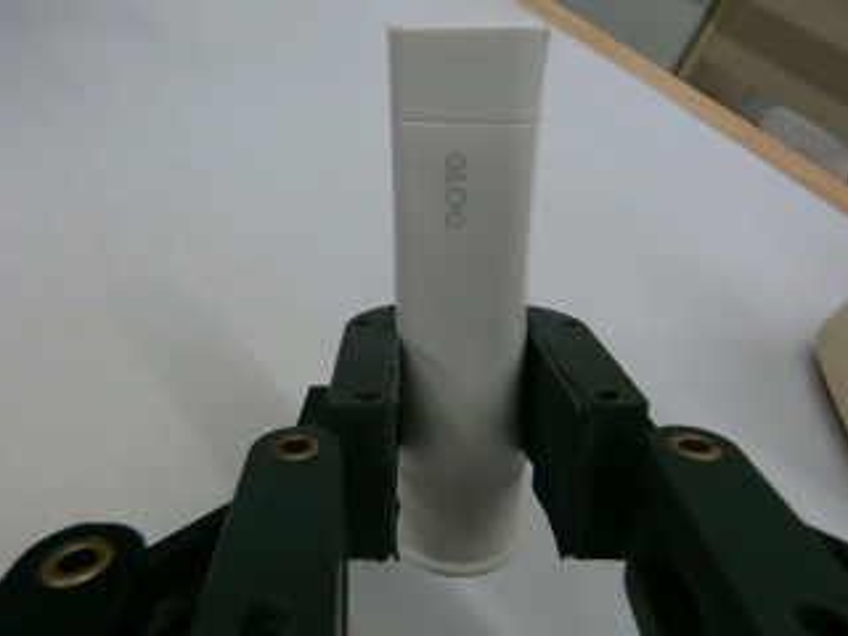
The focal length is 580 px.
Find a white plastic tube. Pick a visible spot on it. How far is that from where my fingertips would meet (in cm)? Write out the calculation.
Where the fingertips would meet: at (457, 351), depth ≈ 11.2 cm
White plastic tube: at (465, 70), depth ≈ 7.4 cm
Ahead = object depth - fingertip depth = 7.4 - 11.2 = -3.8 cm
Right of the fingertips ≈ -0.2 cm
Down from the fingertips ≈ -3.8 cm
Total distance = √(ahead² + right² + down²) = √((-3.8)² + (-0.2)² + (-3.8)²) = 5.4 cm
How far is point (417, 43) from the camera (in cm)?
7.4
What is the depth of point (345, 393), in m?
0.075
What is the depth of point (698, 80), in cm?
134.2
